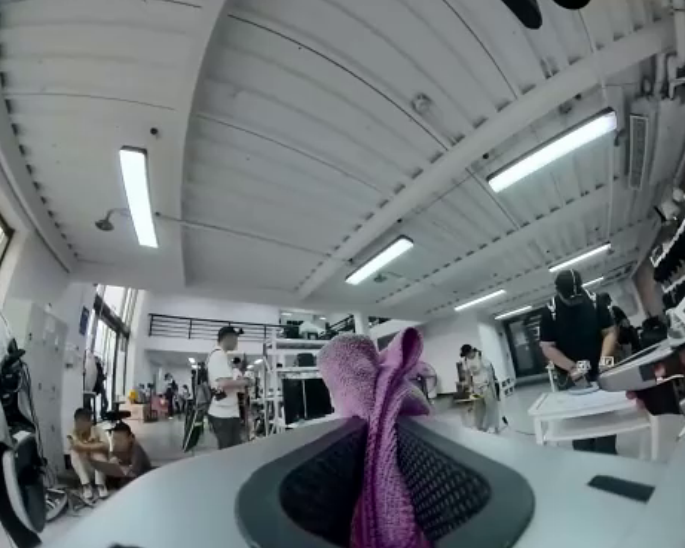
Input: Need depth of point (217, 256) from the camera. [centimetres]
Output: It's about 298 centimetres away.
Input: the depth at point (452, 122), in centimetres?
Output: Depth: 151 centimetres.
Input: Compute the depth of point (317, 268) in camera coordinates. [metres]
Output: Approximately 3.53 metres.
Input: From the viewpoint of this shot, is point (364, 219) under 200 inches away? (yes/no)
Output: yes
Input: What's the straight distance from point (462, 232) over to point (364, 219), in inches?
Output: roughly 55 inches
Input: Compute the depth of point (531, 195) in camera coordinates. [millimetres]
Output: It's 2110 millimetres away.
